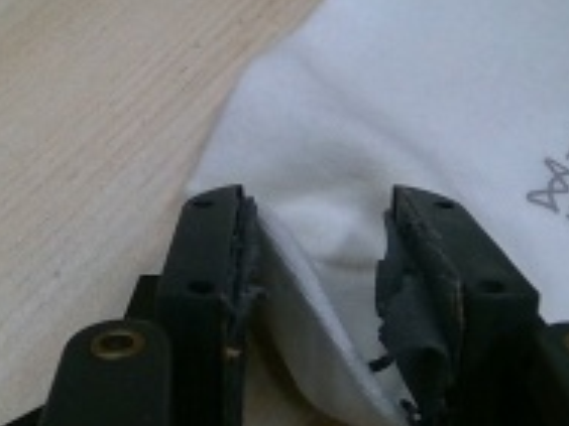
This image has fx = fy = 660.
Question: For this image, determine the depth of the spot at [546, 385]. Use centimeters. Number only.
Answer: 6.6

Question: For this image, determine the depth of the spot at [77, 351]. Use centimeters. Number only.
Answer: 6.6

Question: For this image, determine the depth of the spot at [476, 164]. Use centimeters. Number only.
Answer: 11.2

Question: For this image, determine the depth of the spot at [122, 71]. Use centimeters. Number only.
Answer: 13.3

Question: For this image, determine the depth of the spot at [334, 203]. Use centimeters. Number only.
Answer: 10.2

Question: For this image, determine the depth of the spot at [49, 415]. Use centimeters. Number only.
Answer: 5.8

